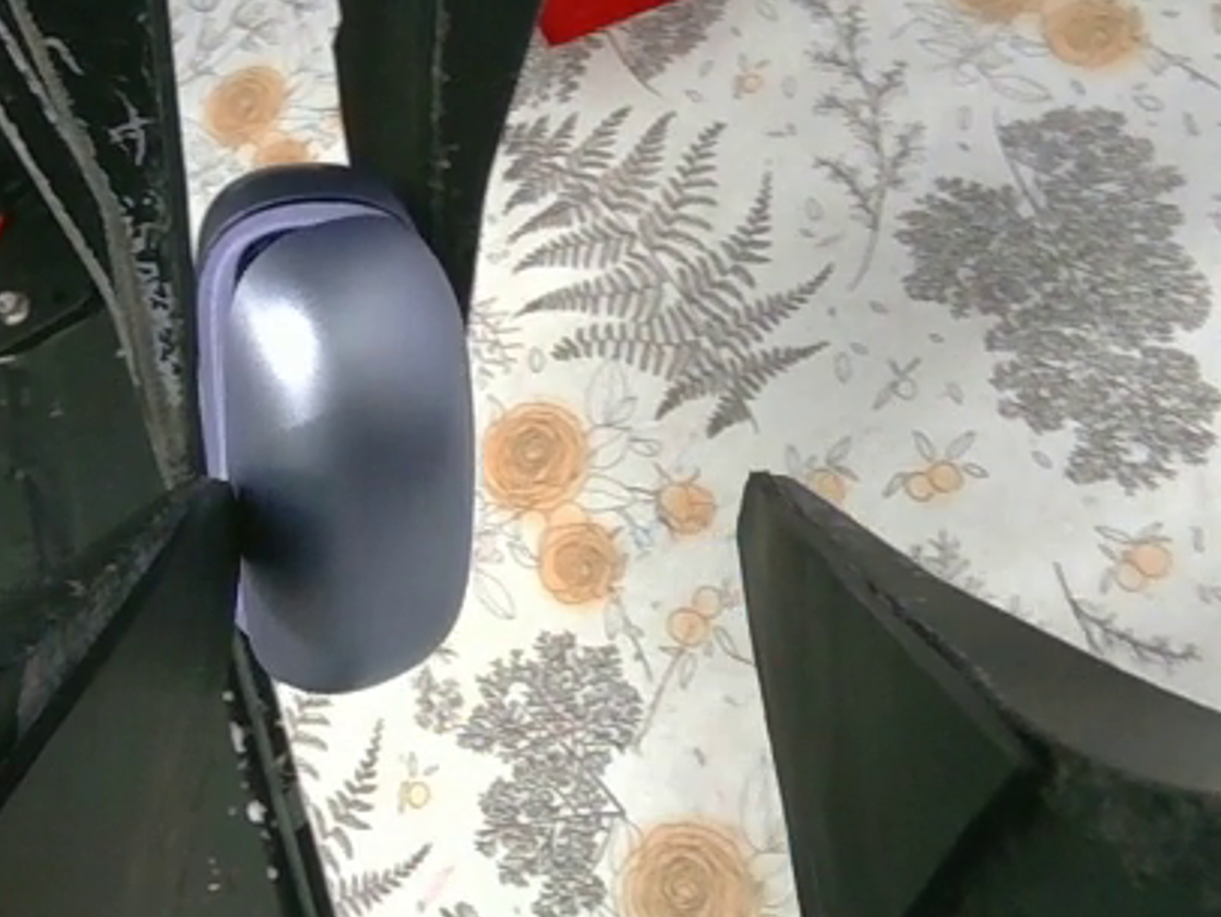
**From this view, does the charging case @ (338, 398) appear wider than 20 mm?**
Yep

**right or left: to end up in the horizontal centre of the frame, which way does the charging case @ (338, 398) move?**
Right

